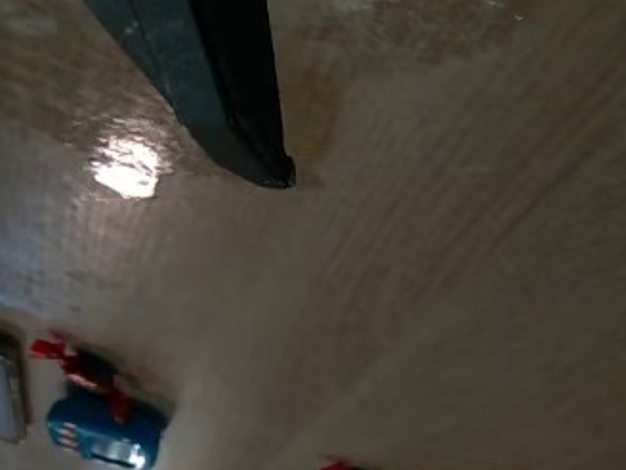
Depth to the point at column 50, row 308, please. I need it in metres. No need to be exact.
0.34 metres
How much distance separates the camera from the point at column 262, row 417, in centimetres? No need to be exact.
38 centimetres
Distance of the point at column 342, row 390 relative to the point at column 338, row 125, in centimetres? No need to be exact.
16 centimetres
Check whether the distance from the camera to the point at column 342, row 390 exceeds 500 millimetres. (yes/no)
no
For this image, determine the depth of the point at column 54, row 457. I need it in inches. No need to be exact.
21 inches
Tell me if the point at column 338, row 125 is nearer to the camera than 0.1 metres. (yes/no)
no
